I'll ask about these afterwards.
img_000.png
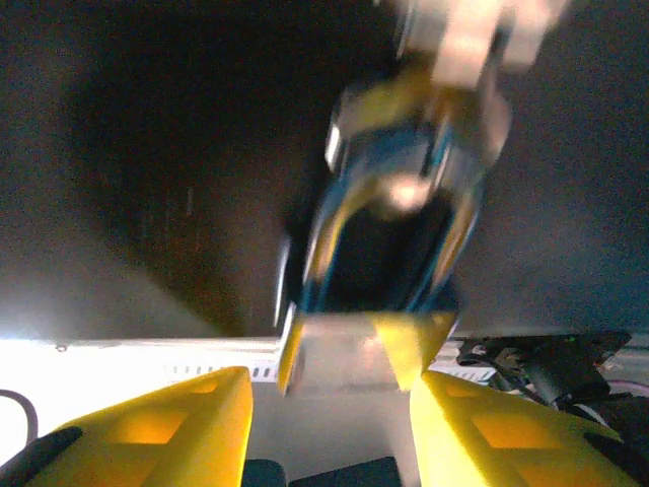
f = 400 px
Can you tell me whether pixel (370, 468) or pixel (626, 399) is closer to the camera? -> pixel (626, 399)
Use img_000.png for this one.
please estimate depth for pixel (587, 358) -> around 40.3 cm
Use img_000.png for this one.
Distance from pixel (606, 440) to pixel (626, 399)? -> around 39.3 cm
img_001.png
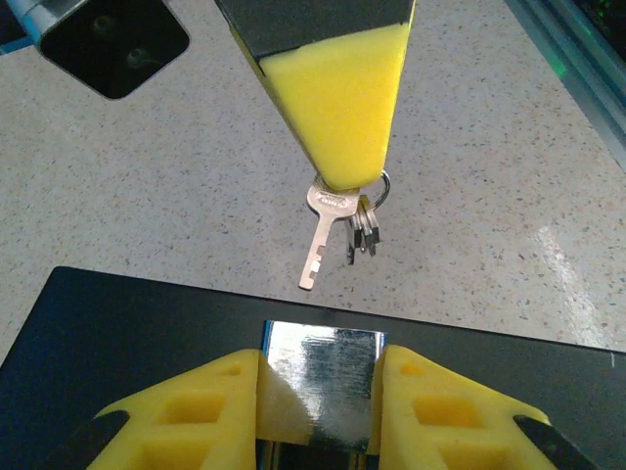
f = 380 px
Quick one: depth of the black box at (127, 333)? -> around 11.9 cm
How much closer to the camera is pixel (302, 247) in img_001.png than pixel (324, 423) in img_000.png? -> 17.9 cm
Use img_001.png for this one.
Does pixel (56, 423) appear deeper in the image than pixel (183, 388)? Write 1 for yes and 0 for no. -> 1
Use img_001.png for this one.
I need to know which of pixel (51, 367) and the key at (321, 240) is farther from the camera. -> pixel (51, 367)
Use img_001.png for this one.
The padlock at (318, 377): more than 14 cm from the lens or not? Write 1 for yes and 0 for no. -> 0
